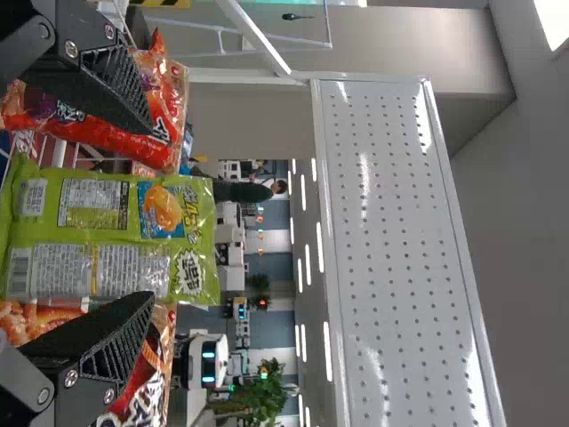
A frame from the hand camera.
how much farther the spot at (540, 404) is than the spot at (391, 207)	50.9 inches
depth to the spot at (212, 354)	156.1 inches
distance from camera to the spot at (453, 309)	17.1 inches
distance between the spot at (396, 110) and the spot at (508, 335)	79.2 inches
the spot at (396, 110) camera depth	20.4 inches
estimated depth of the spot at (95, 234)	14.3 inches
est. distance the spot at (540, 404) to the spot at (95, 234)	88.3 inches
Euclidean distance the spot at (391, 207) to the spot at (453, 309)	5.8 inches
